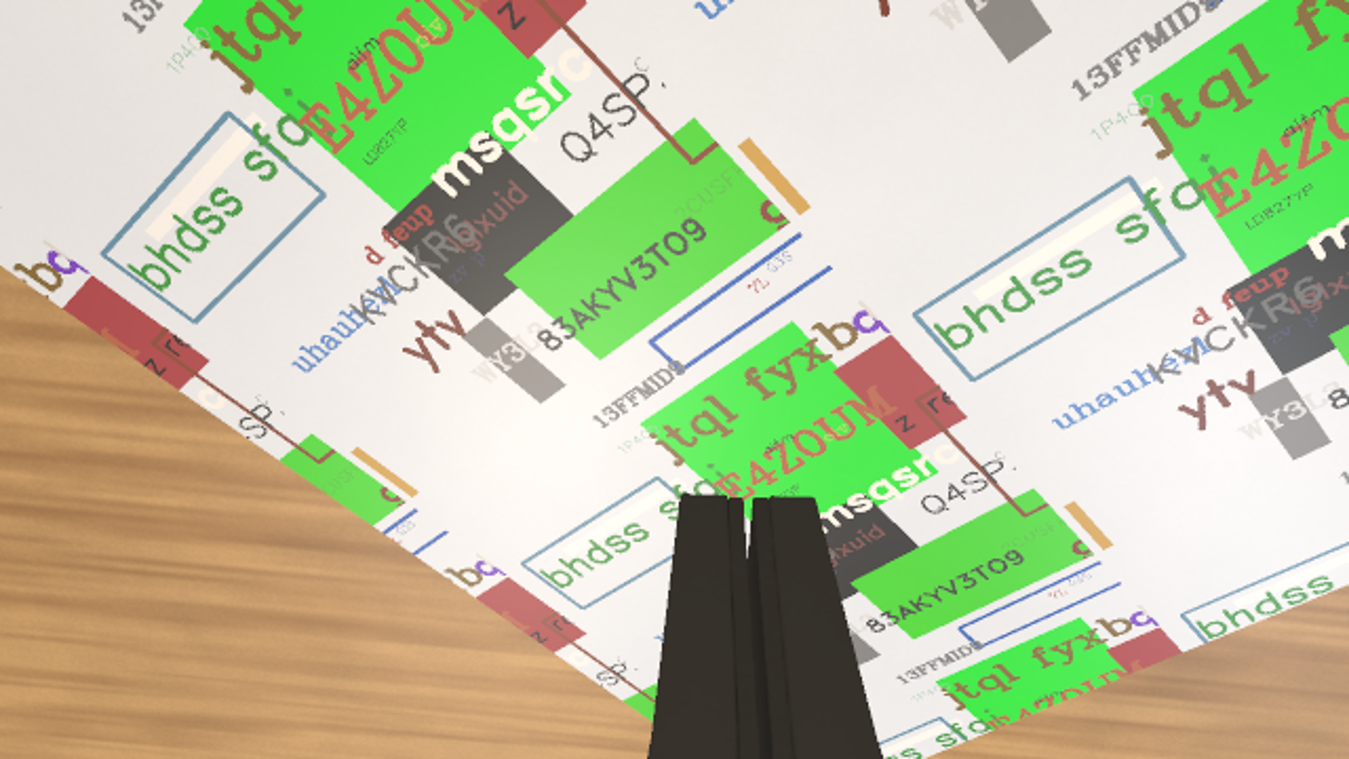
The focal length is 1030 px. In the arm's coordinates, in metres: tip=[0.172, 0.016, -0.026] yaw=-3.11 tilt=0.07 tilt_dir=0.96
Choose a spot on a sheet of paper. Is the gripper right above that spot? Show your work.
Sheet of paper: at (743, 298)
Going straight down, the gripper lands at: (745, 205)
Gap right in the picture ≈ 0.001 m
Gap up in the picture ≈ -0.017 m
Picture right, in the arm's axes = (cos(yaw), sin(yaw)) = (cos(-3.11), sin(-3.11)) = (-1.000, -0.032)
Picture up, in the arm's axes = (-sin(yaw), cos(yaw)) = (0.032, -1.000)
Move = gap right × picture right + gap up × picture up = 0.001 × (-1.000, -0.032) + (-0.017) × (0.032, -1.000) = (-0.002, 0.017) m
Goal = tip + move = (0.172, 0.016) + (-0.002, 0.017) = (0.170, 0.033) m
Length of the move = √((-0.002)² + 0.017²) = 0.017 m
Lined up (within 0.02 m)? 0.017 < 0.02, so yes
